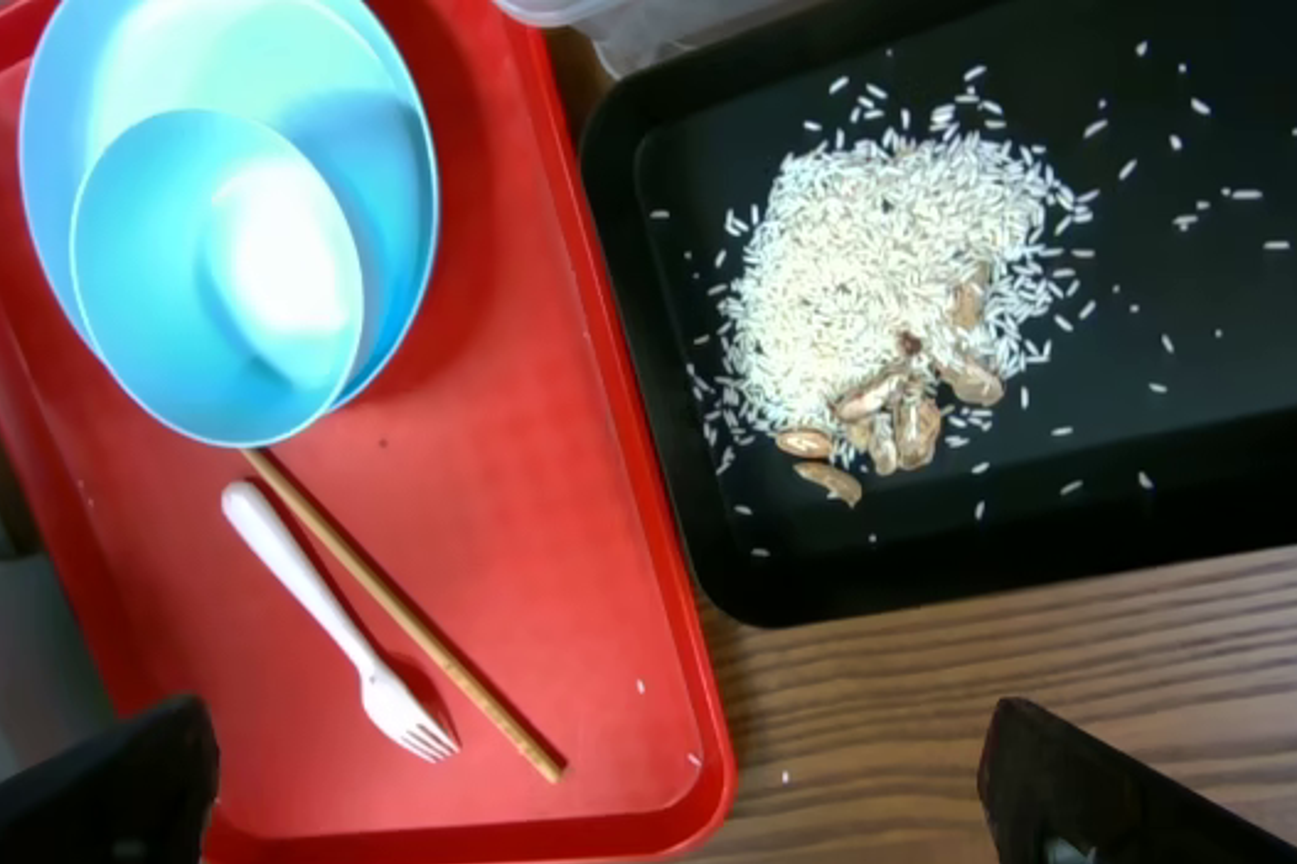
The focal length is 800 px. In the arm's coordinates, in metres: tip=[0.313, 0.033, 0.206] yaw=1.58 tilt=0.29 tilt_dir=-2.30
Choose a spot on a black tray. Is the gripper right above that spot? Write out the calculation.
Black tray: pixel (1263, 456)
Spot straight below the gripper: (724, 404)
Gap right in the image ≈ 0.176 m
Gap up in the image ≈ -0.009 m
Image right, in the arm's axes = (cos(yaw), sin(yaw)) = (cos(1.58), sin(1.58)) = (-0.009, 1.000)
Image up, in the arm's axes = (-sin(yaw), cos(yaw)) = (-1.000, -0.009)
Move = gap right × image right + gap up × image up = 0.176 × (-0.009, 1.000) + (-0.009) × (-1.000, -0.009) = (0.007, 0.176) m
Goal = tip + move = (0.313, 0.033) + (0.007, 0.176) = (0.320, 0.209) m
Length of the move = √(0.007² + 0.176²) = 0.176 m
Lined up (within 0.02 m)? 0.176 ≥ 0.02, so no
